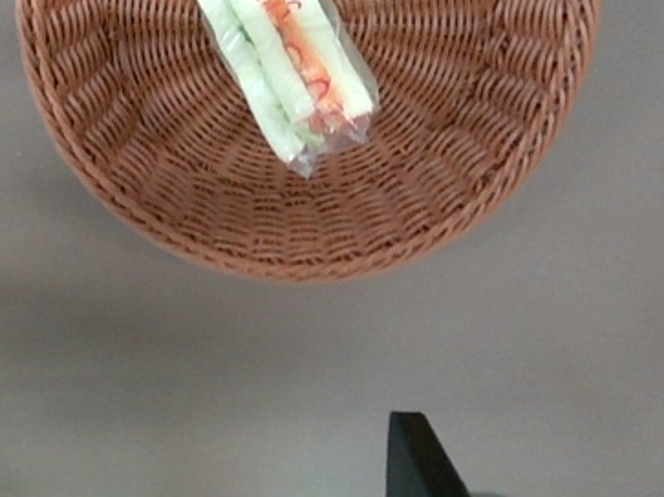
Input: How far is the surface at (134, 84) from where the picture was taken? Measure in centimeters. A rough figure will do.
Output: In this image, the depth of the surface at (134, 84) is roughly 40 cm.
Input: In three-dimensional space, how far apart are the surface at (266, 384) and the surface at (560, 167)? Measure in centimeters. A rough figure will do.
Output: The Euclidean distance from the surface at (266, 384) to the surface at (560, 167) measures 25 cm.
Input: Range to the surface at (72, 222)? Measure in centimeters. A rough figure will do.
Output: Seen from the camera, the surface at (72, 222) lies at a depth of 45 cm.
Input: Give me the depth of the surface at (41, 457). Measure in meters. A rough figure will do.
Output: In camera coordinates, the surface at (41, 457) has a depth of 0.55 m.
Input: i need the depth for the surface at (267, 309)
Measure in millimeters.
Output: Relative to the camera, the surface at (267, 309) sits at a depth of 498 mm.
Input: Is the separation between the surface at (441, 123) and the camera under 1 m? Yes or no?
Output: yes
